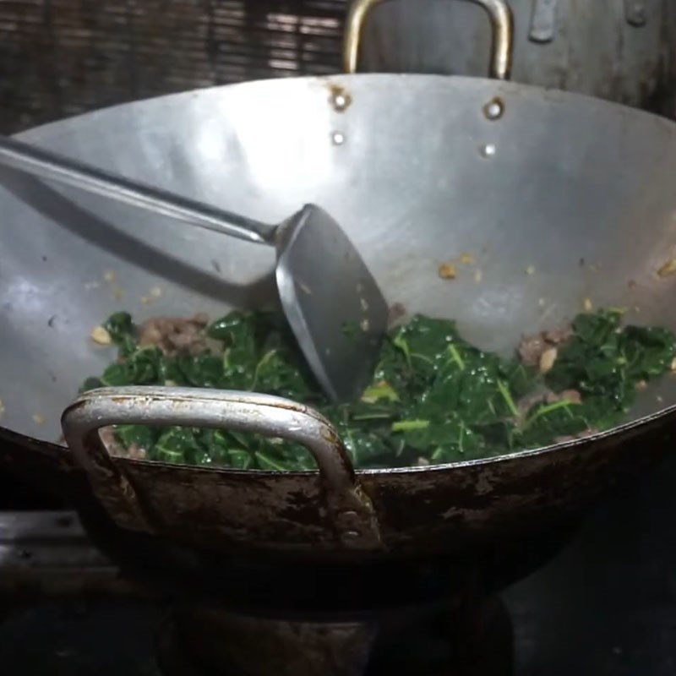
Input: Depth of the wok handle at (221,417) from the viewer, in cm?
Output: 57.4 cm
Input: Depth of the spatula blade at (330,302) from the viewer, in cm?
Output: 83.6 cm
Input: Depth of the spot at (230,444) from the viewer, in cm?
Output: 77.0 cm
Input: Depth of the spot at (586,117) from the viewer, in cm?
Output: 83.7 cm
